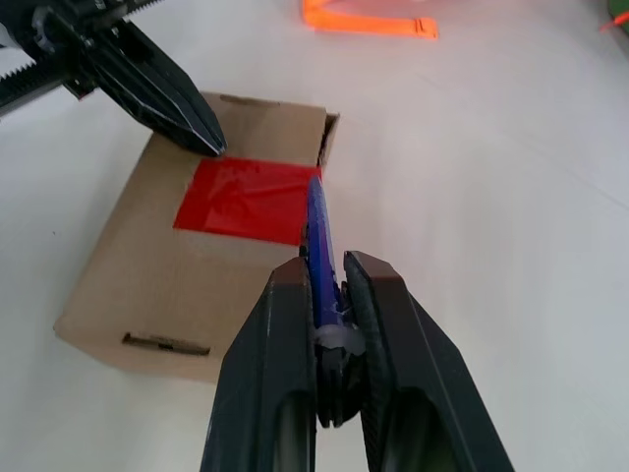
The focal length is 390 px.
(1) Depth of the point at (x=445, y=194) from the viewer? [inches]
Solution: It's about 10.1 inches away.
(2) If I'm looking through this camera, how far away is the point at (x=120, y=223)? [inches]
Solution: 6.7 inches or so.
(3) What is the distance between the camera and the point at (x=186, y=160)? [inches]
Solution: Looks like 7.4 inches.
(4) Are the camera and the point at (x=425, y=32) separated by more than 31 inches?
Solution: No.
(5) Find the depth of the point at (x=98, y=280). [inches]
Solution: 6.1 inches from the camera.
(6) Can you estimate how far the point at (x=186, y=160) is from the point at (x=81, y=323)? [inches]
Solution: It's about 3.4 inches.
